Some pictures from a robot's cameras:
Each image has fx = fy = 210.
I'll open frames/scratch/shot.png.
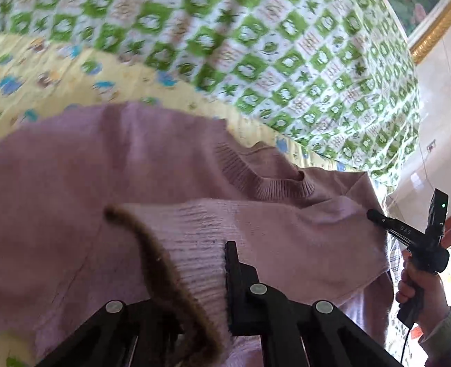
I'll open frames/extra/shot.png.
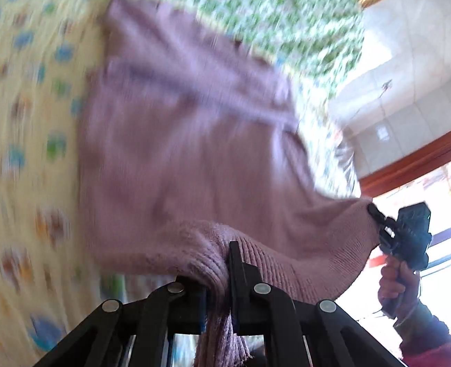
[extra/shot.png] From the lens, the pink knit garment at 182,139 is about 257 mm away.
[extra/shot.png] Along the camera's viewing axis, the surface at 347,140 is 1642 mm out.
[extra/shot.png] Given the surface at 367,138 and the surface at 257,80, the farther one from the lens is the surface at 367,138.
